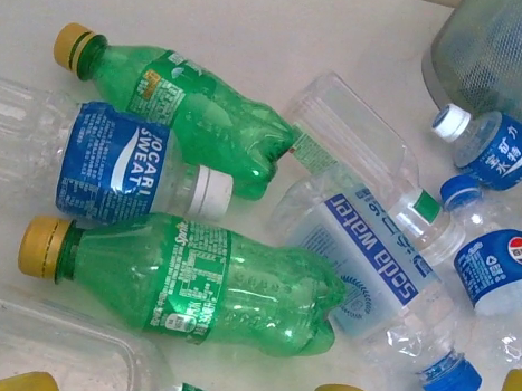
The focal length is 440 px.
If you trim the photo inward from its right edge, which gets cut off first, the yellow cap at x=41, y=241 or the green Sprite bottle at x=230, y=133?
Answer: the green Sprite bottle
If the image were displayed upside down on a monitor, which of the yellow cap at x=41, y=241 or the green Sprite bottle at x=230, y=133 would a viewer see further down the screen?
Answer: the green Sprite bottle
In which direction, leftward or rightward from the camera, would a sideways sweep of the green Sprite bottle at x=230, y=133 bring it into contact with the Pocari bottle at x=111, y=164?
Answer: leftward
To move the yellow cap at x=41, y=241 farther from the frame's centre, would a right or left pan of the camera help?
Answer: right
